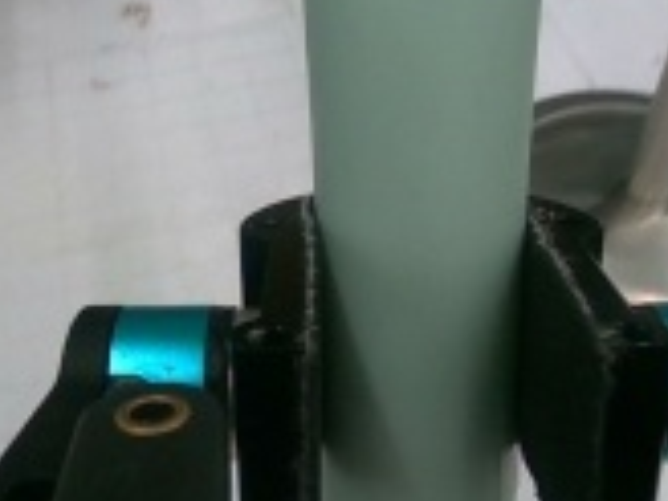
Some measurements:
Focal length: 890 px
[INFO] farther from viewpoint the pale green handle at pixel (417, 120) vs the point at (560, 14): The point at (560, 14)
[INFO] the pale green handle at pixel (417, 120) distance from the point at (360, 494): 1.8 inches
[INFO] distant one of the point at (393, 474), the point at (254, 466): The point at (393, 474)
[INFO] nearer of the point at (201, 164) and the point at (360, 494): The point at (360, 494)
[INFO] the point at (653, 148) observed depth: 13.2 inches
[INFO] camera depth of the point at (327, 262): 3.8 inches
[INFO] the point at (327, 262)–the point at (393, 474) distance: 1.0 inches
